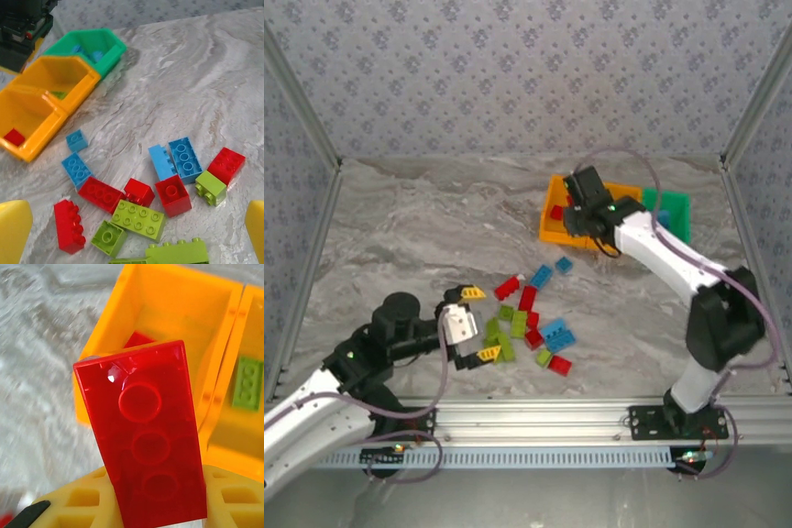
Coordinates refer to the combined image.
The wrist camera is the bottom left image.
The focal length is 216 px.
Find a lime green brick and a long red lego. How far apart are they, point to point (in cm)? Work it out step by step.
Lime green brick: pixel (247, 382), depth ≈ 25.7 cm
Long red lego: pixel (149, 440), depth ≈ 6.5 cm
Gap across the image ≈ 11.2 cm
Depth gap = 25.7 - 6.5 = 19.2 cm
Total distance = √(gap across the image² + depth gap²) = √(11.2² + 19.2²) = 22.2 cm
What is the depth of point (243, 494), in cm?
6.6
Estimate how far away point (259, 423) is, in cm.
25.4
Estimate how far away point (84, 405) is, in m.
0.208
